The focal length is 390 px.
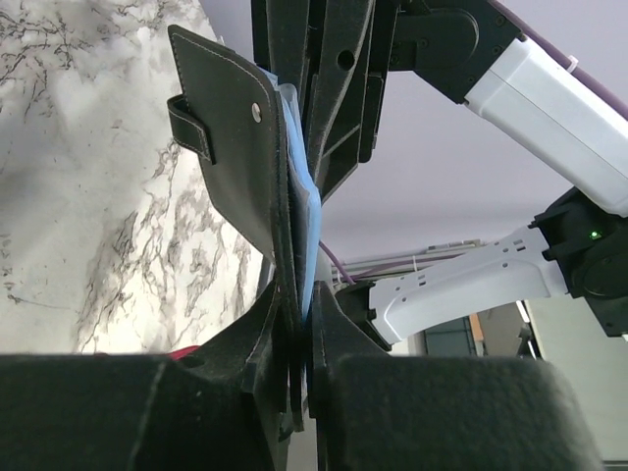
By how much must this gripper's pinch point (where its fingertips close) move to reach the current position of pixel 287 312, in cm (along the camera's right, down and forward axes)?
(-0.1, 0.1, -4.2)

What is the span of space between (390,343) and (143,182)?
0.313 metres

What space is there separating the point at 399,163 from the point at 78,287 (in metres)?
0.530

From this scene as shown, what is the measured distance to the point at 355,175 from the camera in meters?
0.674

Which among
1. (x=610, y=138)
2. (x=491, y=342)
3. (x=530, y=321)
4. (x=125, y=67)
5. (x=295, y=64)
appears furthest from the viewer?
(x=491, y=342)

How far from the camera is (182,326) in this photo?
0.329 m

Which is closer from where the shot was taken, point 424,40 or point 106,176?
point 424,40

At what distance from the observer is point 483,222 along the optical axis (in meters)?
0.757

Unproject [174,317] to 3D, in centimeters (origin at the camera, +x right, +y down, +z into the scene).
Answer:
(-12.0, 6.4, 32.0)

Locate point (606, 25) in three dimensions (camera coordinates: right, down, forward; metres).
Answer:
(0.351, -0.261, 0.463)

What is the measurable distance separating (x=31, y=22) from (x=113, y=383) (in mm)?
292

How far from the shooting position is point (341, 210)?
2.444 feet

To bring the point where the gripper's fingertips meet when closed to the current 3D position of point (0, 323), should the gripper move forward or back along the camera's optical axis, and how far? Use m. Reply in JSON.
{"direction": "forward", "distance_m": 0.041}

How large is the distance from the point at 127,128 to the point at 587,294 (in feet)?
1.395

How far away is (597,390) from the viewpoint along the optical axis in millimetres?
2480

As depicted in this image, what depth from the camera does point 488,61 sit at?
0.250 metres

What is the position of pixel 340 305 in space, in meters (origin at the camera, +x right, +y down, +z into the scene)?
(0.029, 0.079, 0.467)

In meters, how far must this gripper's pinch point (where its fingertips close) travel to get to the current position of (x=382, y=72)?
0.133

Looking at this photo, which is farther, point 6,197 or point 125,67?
point 125,67

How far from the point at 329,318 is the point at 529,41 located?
245mm

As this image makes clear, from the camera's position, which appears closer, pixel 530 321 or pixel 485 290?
pixel 485 290

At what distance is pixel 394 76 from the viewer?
530mm

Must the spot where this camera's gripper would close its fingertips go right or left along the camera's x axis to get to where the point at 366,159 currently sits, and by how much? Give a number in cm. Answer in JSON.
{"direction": "right", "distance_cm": 3.6}

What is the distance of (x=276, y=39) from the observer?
6.90 inches

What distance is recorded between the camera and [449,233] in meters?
0.784

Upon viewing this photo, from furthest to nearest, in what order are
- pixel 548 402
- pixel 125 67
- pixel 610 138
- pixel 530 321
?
pixel 530 321
pixel 125 67
pixel 610 138
pixel 548 402

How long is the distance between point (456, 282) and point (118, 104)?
1.140ft
